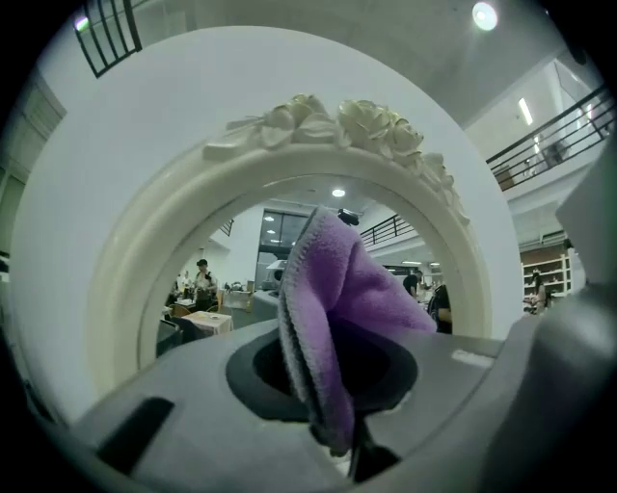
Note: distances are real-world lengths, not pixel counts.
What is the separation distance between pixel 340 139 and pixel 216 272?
19.749ft

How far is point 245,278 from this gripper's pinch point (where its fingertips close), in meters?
5.733

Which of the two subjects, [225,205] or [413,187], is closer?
[225,205]

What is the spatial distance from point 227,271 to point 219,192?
5.863m

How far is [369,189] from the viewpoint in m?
0.156

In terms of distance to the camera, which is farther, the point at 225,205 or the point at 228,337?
the point at 225,205

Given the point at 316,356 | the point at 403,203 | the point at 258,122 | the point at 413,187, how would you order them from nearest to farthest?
the point at 316,356 → the point at 258,122 → the point at 413,187 → the point at 403,203

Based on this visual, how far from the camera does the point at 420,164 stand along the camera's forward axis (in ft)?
0.414

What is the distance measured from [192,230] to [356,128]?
0.169 meters

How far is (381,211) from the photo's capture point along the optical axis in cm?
530.1

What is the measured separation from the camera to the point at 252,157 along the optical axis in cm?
9.4

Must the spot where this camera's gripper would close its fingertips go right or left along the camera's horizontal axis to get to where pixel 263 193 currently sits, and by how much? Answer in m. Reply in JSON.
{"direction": "left", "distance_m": 0.051}

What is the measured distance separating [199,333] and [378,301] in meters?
2.076

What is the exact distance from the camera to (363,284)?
101mm

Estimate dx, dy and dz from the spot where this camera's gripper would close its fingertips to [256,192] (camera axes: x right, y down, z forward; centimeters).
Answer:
(-5.6, -9.9, 0.9)

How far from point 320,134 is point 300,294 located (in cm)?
12.5

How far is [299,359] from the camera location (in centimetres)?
6.8

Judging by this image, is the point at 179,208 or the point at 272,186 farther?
the point at 272,186

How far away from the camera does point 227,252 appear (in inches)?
202.01

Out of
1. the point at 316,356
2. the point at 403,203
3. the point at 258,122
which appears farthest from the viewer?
the point at 403,203

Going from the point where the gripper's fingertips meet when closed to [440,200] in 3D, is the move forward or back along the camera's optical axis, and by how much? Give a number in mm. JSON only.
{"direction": "forward", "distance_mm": 27}

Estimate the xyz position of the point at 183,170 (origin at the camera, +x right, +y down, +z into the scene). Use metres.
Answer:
(-0.094, -0.055, 0.080)

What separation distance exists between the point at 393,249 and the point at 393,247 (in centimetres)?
6.2

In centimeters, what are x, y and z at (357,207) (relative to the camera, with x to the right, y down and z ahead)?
(202.8, -164.2, 618.0)

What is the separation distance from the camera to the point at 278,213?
20.317 feet

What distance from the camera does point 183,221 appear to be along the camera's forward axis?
8.8cm

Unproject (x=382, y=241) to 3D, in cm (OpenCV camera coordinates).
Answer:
(257.8, -12.1, 499.3)
